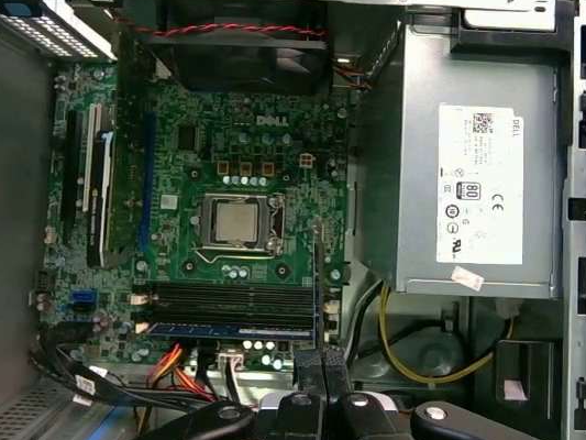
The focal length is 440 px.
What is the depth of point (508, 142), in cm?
21.6
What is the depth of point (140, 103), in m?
0.327
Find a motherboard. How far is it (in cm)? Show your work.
Position in the image: (197, 211)
Opposite edges: (49, 192), (345, 224)
Size in the image = √((345 - 49)² + (224 - 192)²) = 298 px
Actual size ≈ 24.3 cm
Depth = focal length · actual size / size in the image = 440 · 24.3 / 298 = 35.9 cm
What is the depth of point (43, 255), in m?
0.350
